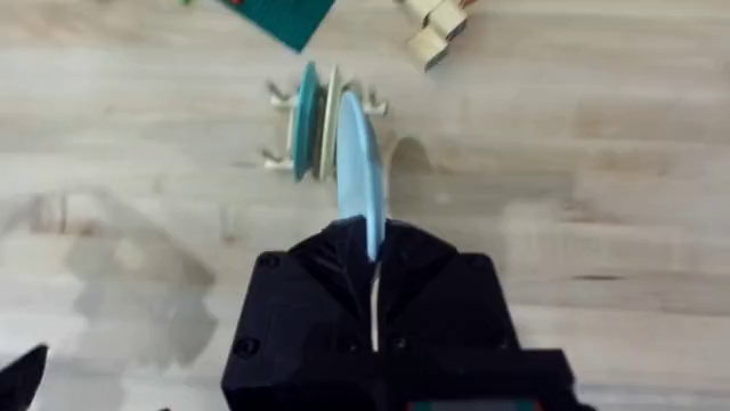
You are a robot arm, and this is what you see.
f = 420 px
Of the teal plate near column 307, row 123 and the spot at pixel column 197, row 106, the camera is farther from the spot at pixel column 197, row 106.
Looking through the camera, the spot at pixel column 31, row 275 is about 48 cm away.
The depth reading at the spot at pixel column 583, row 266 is 45 cm.
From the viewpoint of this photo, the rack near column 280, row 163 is 46 cm away.
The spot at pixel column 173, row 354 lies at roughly 47 cm from the camera.
